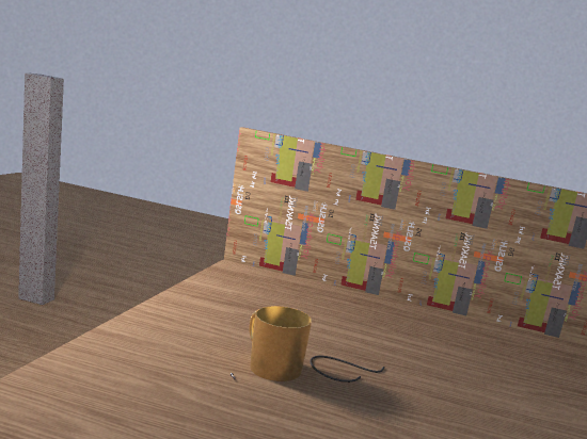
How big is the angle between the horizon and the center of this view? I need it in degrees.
~12°
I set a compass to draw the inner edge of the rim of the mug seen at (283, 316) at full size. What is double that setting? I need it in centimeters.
~9.6cm
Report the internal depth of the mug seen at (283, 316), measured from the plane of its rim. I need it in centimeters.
~9.9cm
